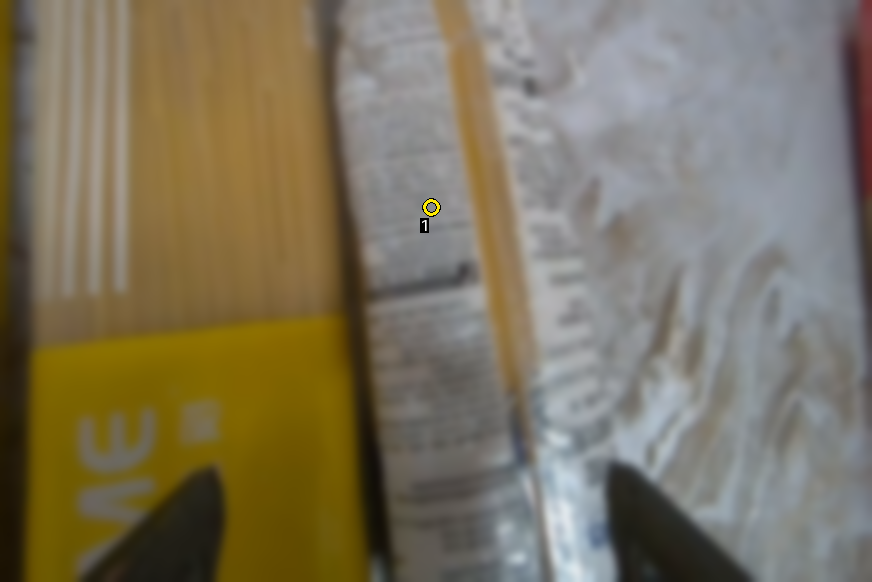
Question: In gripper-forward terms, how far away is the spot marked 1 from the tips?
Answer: 6.2 centimetres.

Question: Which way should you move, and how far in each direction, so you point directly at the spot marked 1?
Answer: Right by 0.5 centimetres, then up by 3.6 centimetres.

